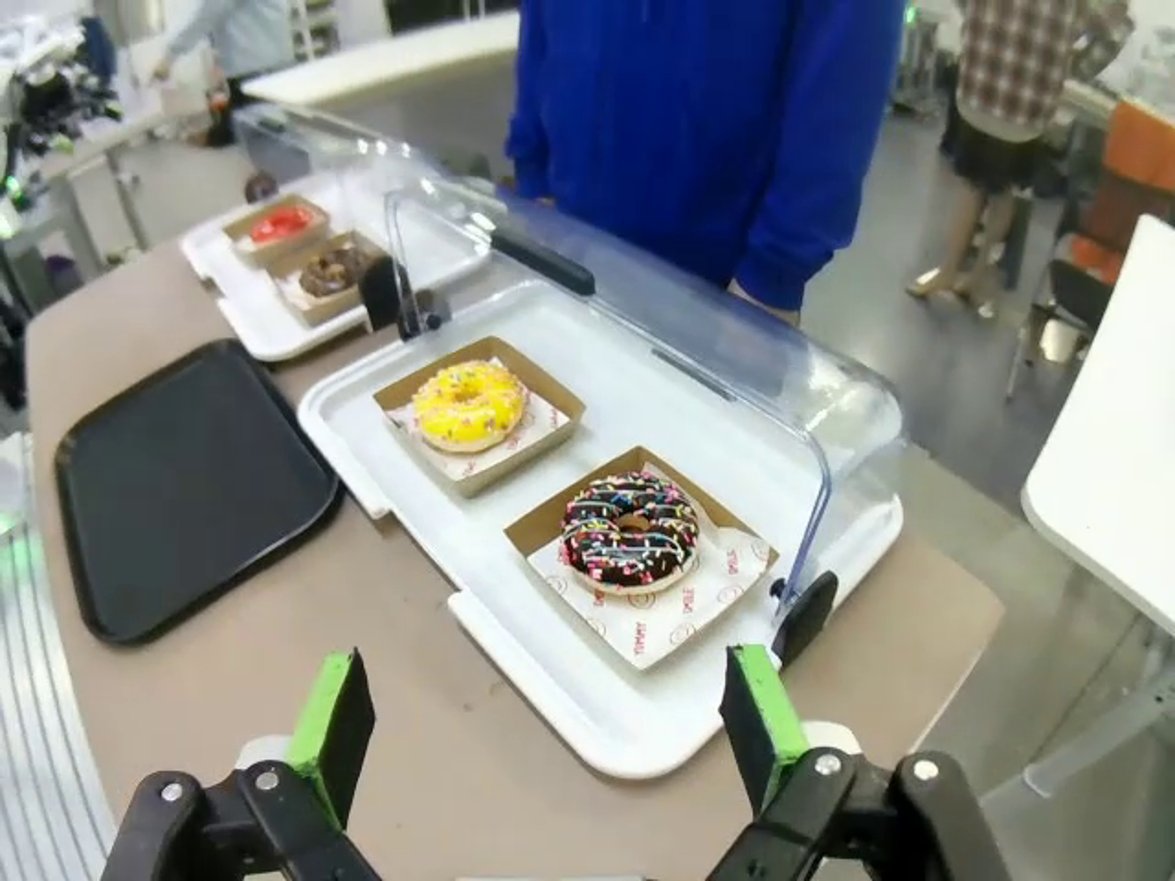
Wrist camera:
Hey, how wide's the yellow donut at 470,404 (inches)? No need to be exact. -> Roughly 4 inches.
nearer the camera? the white tray at 634,724 or the black tray at 193,478 -> The white tray is closest.
How far should the jaws open to grab the sprinkled chocolate donut at 630,527 (inches)? No need to be exact. -> Approximately 4 inches.
How long would a straight line from the white tray at 634,724 to the black tray at 193,478 be (inches)? No need to be exact. -> That's roughly 18 inches.
Can you tell me which is farther away, the yellow donut at 470,404 or the sprinkled chocolate donut at 630,527? -> The yellow donut, it's more distant.
